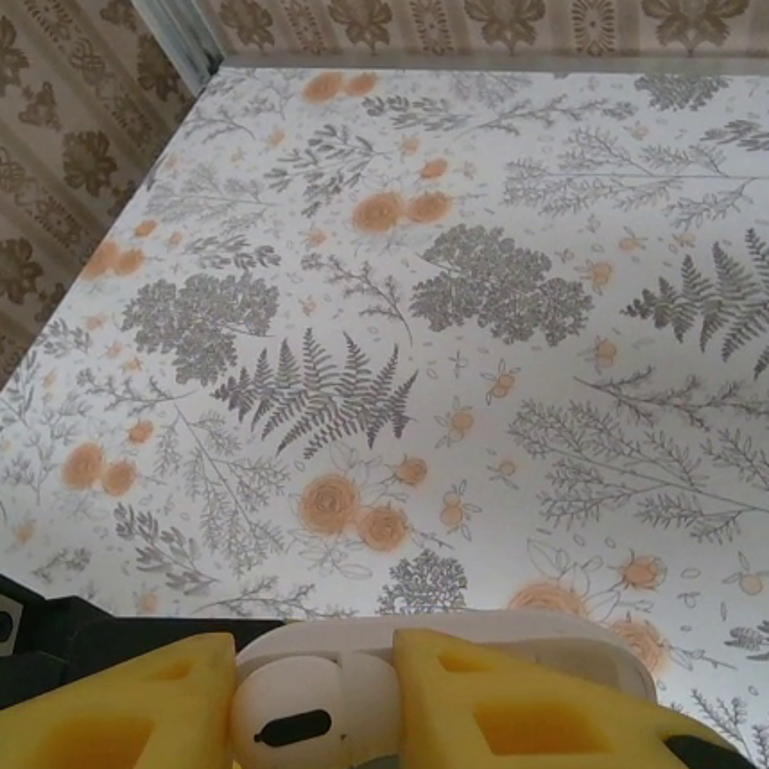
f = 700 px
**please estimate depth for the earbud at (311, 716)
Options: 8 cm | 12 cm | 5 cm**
8 cm

